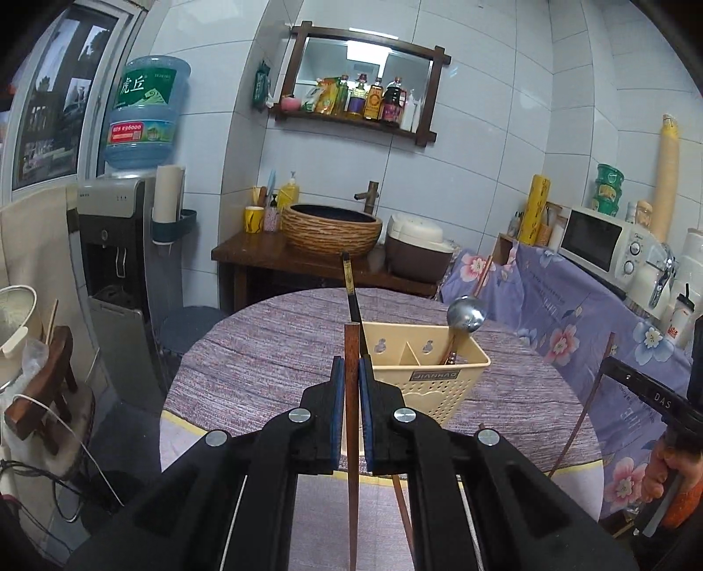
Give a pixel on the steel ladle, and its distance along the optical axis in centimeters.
(466, 314), 28.9 cm
